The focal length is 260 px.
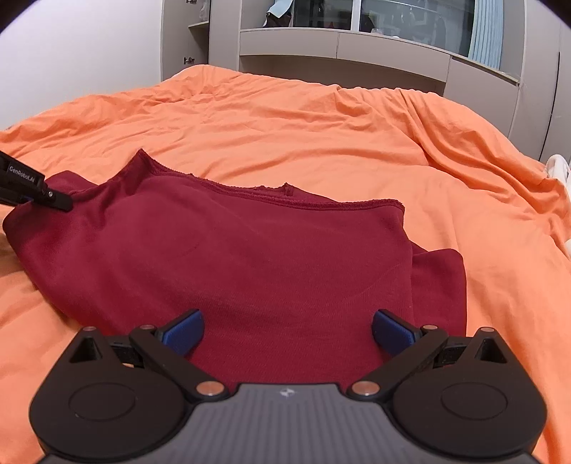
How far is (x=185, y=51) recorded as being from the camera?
155.9cm

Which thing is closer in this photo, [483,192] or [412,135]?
[483,192]

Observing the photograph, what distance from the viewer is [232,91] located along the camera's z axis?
92.3 cm

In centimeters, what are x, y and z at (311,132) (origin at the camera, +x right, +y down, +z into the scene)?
(5.4, -26.3, 56.4)

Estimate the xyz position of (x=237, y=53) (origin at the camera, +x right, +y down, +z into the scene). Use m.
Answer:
(-0.343, -1.344, 1.452)

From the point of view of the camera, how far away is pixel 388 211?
26.0 centimetres

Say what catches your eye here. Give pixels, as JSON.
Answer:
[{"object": "orange bedsheet", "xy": [321, 129]}]

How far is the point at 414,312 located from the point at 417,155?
1.606ft

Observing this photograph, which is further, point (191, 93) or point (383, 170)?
point (191, 93)

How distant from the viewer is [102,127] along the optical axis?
0.636 meters

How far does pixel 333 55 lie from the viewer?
126.4cm

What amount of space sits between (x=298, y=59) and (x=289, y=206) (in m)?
1.764

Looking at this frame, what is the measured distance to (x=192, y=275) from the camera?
184 mm

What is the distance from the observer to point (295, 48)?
131.6cm

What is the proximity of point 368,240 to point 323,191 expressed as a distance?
0.451 feet

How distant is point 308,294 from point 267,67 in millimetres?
2063

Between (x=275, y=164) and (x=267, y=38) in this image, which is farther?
(x=267, y=38)

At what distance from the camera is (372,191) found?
368 millimetres
